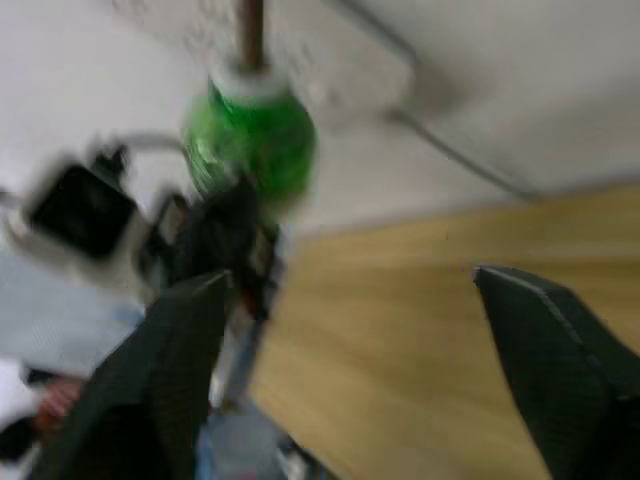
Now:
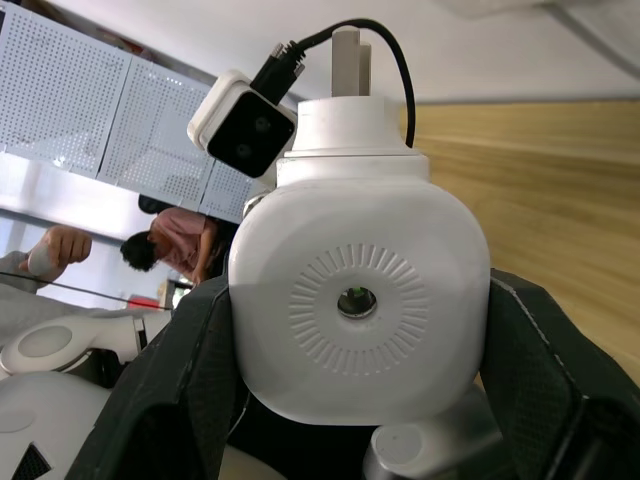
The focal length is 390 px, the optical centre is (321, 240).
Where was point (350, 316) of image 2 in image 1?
moved
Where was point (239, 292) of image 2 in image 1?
moved
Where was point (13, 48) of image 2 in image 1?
out of view
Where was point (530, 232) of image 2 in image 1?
[439, 342]
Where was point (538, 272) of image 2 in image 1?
[456, 386]
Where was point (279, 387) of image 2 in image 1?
moved
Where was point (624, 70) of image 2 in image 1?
[481, 179]
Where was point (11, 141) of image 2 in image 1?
out of view
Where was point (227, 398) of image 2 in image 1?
on the gripper
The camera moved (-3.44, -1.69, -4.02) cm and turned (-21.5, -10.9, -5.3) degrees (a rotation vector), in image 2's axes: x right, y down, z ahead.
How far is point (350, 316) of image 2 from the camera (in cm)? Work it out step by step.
Same point in image 1: it moved, so can't triangulate
Estimated depth ≈ 8.7 cm
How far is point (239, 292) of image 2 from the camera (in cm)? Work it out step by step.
Same point in image 1: it moved, so can't triangulate
Estimated depth ≈ 8.4 cm
